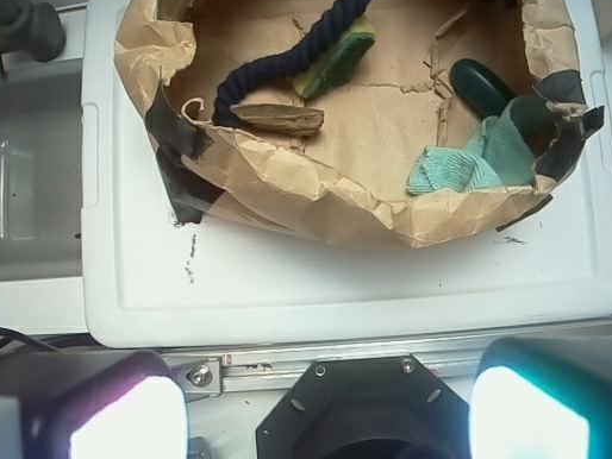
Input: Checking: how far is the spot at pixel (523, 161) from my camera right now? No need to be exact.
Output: 0.24 metres
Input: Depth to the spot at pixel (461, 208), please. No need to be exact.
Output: 0.19 metres
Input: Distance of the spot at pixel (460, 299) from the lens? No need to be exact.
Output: 0.30 metres
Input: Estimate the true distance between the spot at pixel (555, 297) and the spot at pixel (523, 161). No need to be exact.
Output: 0.13 metres
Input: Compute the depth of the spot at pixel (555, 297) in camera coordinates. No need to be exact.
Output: 0.30 metres
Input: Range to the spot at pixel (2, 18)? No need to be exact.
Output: 0.28 metres
